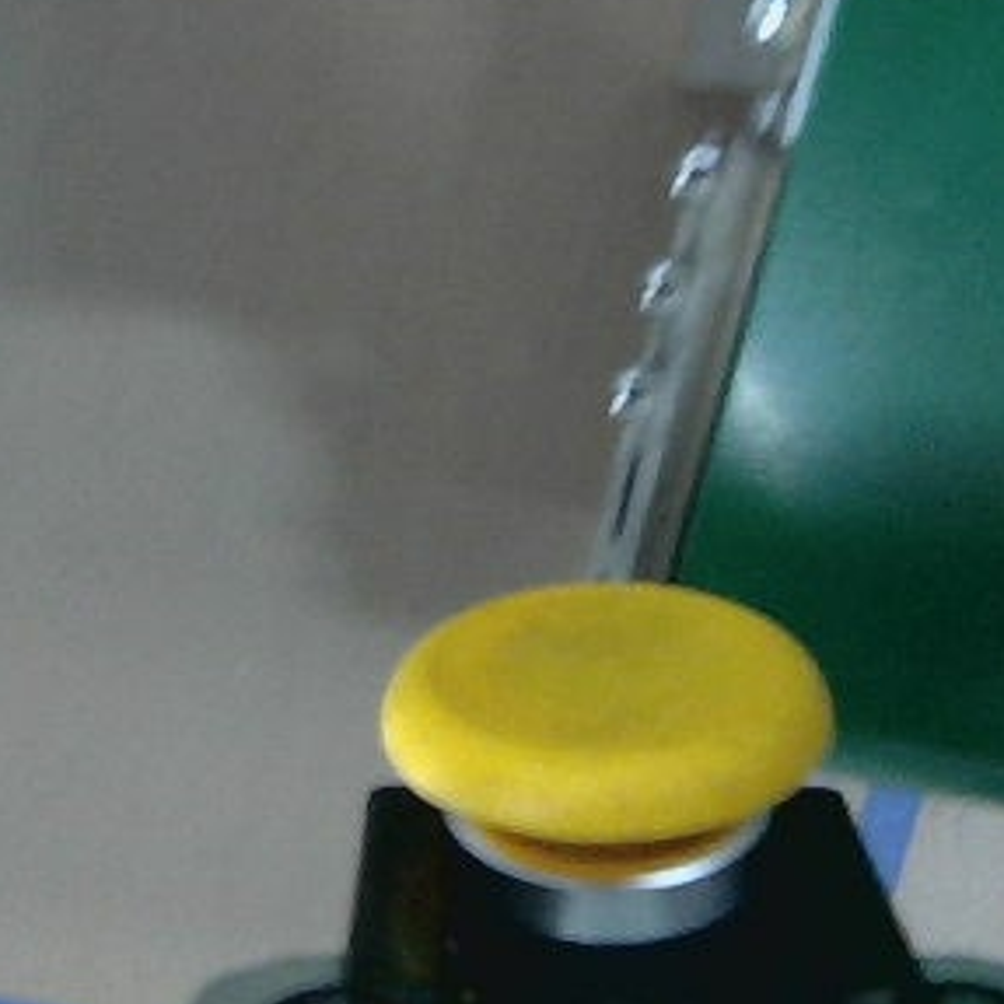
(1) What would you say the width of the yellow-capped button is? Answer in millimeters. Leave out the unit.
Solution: 40
